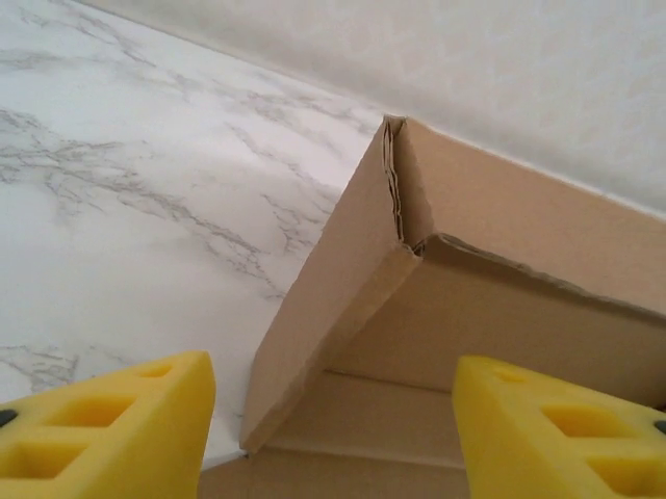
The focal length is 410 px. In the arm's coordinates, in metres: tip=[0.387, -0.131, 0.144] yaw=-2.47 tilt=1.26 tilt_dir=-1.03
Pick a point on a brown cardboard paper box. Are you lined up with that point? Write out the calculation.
Brown cardboard paper box: at (454, 252)
Spot straight below the gripper: (228, 484)
Offset right in the picture ~ 0.018 m
Offset up in the picture ~ 0.021 m
Picture right, in the arm's axes = (cos(yaw), sin(yaw)) = (cos(-2.47), sin(-2.47)) = (-0.783, -0.622)
Picture up, in the arm's axes = (-sin(yaw), cos(yaw)) = (0.622, -0.783)
Move = offset right * picture right + offset up * picture up = 0.018 * (-0.783, -0.622) + 0.021 * (0.622, -0.783) = (-0.001, -0.028) m
New position = tip + move = (0.387, -0.131) + (-0.001, -0.028) = (0.386, -0.159) m
Distance to move = sqrt((-0.001)**2 + (-0.028)**2) = 0.028 m
Lined up (within 0.02 m)? 0.028 >= 0.02, so no
